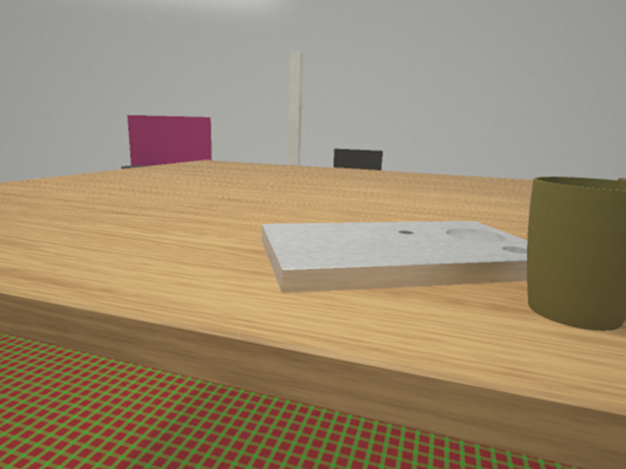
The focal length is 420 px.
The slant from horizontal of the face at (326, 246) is 0 deg.
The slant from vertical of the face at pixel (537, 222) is 4 deg.
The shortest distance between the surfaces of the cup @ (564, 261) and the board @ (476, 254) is 23 mm.
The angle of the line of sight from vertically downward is 76 deg.
